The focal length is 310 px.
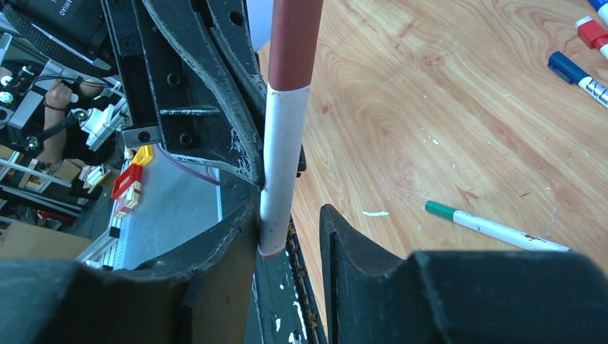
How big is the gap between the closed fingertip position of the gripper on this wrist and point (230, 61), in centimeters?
7.1

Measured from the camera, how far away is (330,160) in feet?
1.45

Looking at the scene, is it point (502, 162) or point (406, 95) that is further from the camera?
point (406, 95)

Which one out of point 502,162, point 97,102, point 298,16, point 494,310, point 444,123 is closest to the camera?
point 494,310

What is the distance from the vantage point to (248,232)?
0.395 feet

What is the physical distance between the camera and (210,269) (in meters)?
0.07

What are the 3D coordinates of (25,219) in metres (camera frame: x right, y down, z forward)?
(-3.581, 0.641, 3.956)

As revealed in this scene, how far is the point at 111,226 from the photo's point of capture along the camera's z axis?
0.82 metres

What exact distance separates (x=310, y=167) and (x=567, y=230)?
30.0 cm

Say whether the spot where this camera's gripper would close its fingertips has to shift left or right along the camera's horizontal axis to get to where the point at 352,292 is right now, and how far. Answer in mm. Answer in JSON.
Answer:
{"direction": "right", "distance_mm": 16}

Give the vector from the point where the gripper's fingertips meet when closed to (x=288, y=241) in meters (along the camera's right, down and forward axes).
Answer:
(-0.011, 0.081, 0.278)

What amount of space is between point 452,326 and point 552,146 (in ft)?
1.07

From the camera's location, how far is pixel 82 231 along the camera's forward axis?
3744 millimetres

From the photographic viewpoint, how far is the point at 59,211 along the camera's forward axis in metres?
4.00

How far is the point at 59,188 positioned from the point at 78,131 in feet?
10.88

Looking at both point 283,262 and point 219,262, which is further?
point 283,262

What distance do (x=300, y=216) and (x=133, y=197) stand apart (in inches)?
22.95

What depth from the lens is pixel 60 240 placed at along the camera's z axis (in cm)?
312.4

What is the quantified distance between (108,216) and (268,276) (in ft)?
11.97

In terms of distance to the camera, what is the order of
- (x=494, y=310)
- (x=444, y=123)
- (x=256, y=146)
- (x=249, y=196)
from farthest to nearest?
(x=249, y=196) → (x=444, y=123) → (x=256, y=146) → (x=494, y=310)

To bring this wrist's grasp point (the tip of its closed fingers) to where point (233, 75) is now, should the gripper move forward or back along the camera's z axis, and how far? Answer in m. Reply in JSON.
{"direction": "back", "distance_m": 0.026}

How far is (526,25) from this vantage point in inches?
13.39

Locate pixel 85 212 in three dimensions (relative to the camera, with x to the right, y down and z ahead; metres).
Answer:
(-2.833, 0.555, 4.009)

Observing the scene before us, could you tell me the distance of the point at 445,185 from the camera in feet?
1.05

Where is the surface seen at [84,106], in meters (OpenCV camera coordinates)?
(-0.992, -0.294, 1.399)

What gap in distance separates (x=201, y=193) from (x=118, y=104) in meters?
1.03

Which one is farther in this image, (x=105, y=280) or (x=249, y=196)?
(x=249, y=196)
